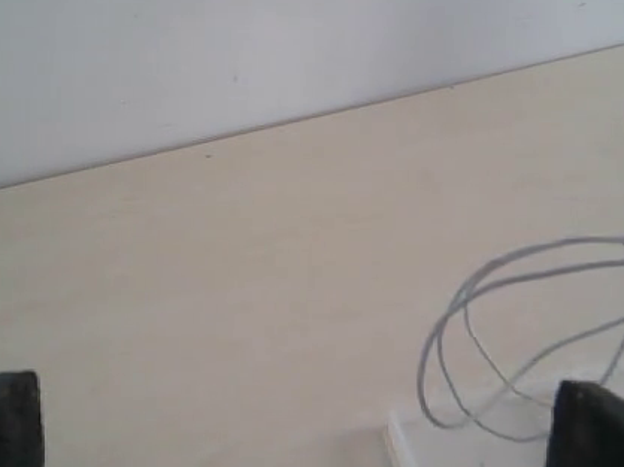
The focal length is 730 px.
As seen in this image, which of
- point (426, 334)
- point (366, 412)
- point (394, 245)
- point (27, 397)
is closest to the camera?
point (27, 397)

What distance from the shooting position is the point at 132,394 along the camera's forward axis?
0.372 meters

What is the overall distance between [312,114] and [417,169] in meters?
0.088

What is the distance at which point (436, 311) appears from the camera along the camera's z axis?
0.407 m

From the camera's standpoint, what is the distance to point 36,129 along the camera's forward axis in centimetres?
44.4

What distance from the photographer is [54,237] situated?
0.437 metres

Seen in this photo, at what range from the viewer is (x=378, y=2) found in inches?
17.98

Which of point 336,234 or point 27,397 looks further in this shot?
point 336,234

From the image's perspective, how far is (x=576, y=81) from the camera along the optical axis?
1.758 feet

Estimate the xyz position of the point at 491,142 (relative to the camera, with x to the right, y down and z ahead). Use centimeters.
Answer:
(12.0, -6.1, 49.4)

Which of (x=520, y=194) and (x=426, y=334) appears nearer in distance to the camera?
(x=426, y=334)

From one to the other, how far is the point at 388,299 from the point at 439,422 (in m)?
0.076

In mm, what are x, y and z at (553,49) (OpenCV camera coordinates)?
(176, -134, 543)

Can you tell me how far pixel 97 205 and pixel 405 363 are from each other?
0.699 ft

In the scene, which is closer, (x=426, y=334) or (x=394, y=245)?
(x=426, y=334)

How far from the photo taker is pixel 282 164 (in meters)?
0.479

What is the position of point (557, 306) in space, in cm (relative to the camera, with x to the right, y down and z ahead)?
(13.5, 4.0, 41.0)

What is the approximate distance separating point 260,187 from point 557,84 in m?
0.233

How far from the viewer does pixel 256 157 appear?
0.484 meters

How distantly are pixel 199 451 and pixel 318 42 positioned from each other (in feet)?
0.848

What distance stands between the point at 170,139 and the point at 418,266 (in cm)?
18.6

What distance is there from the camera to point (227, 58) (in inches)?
17.75

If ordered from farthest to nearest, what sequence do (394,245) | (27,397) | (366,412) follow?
(394,245)
(366,412)
(27,397)
